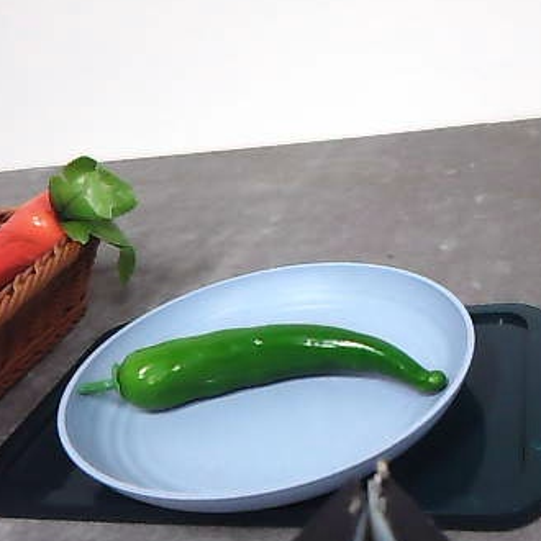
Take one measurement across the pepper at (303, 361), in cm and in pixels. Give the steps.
Real size ≈ 14.5 cm
Edge pixels: (112, 373), (407, 355)
Size in the image = √((407 − 112)² + (373 − 355)²) = 296 px
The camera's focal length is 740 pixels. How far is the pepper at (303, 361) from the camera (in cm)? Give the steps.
Depth = focal length × real size / size in the image = 740 × 14.5 / 296 = 36.2 cm
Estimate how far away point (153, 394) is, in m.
0.359
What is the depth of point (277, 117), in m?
0.752
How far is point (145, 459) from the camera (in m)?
0.341
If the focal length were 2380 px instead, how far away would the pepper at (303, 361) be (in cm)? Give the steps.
Depth = focal length × real size / size in the image = 2380 × 14.5 / 296 = 116.6 cm
